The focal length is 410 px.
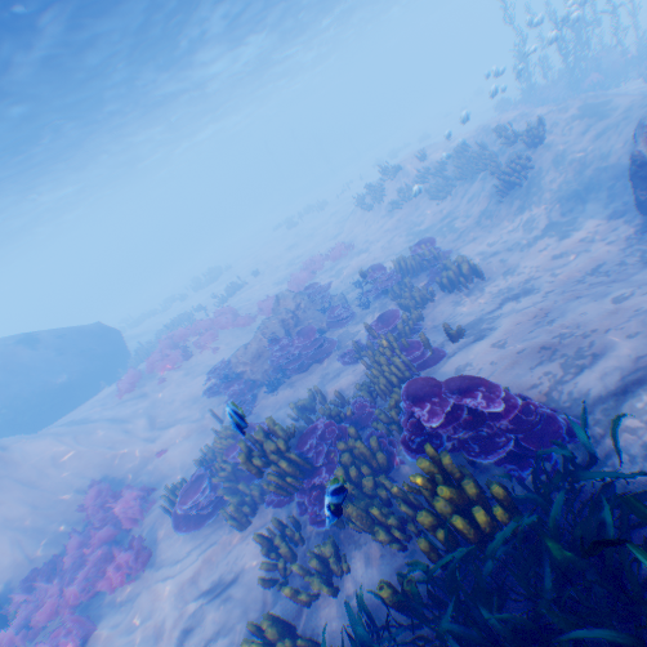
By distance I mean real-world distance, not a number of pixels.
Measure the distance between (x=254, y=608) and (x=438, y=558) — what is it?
404cm

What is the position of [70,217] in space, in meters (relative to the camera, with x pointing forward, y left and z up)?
(52.56, 30.53, 12.82)

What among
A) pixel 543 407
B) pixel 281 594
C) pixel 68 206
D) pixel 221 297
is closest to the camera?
pixel 543 407

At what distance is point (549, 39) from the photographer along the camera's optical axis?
1846cm

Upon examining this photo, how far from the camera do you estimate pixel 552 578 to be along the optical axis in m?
3.65

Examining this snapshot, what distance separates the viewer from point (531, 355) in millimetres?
6993

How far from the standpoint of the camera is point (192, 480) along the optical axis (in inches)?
425

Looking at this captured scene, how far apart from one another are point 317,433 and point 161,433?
9.36 m

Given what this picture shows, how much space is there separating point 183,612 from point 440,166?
2040 cm

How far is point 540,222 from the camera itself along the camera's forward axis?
1327 centimetres

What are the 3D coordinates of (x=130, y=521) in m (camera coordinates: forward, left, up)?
(11.68, 5.30, -5.51)

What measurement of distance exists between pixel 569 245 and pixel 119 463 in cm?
1575

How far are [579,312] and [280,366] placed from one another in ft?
29.2

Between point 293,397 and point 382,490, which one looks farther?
point 293,397

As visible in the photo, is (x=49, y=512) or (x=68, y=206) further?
(x=68, y=206)

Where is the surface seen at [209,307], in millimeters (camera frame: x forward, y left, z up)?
(29620, 7911, 1090)

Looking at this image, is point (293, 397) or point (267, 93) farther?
point (267, 93)

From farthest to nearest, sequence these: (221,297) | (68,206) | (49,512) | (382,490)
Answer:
(68,206)
(221,297)
(49,512)
(382,490)

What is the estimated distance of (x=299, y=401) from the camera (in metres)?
11.3

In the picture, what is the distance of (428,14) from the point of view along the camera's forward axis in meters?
77.1

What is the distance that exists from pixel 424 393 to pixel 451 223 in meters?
13.2

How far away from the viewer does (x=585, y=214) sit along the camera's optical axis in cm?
1204

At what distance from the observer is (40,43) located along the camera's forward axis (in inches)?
578
